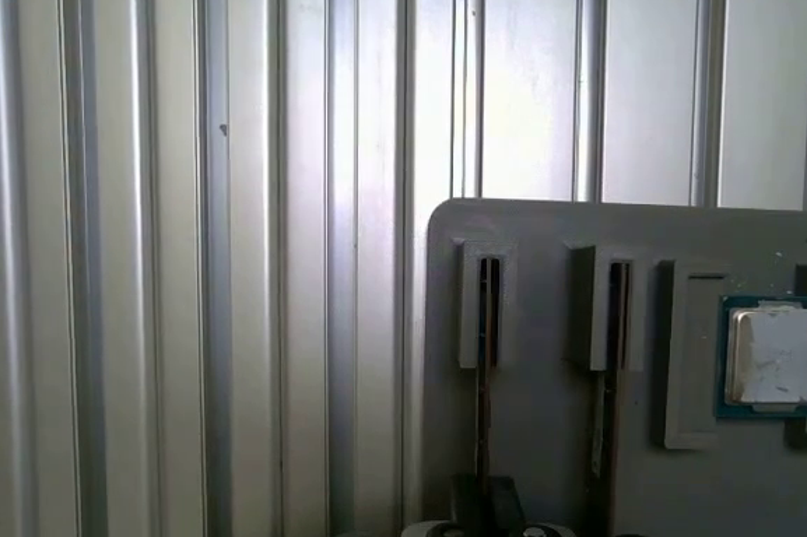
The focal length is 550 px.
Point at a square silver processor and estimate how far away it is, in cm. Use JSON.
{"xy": [779, 340], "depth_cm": 16.3}
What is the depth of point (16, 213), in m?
0.17
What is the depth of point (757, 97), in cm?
17.7
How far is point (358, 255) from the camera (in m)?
0.17
